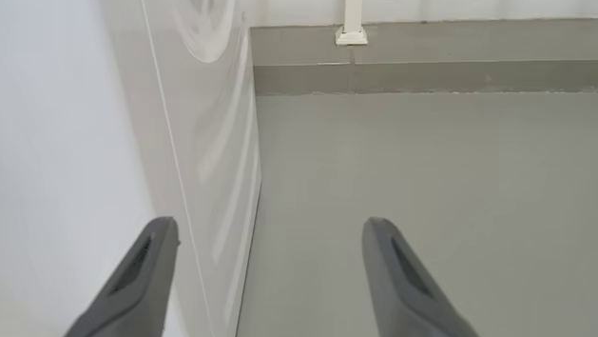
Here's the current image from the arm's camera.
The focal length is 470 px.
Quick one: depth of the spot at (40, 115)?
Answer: Close to 21.5 cm.
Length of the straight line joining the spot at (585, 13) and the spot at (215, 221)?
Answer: I'd say 104.3 cm.
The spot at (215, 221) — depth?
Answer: About 38.8 cm.
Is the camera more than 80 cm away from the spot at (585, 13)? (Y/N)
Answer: Y
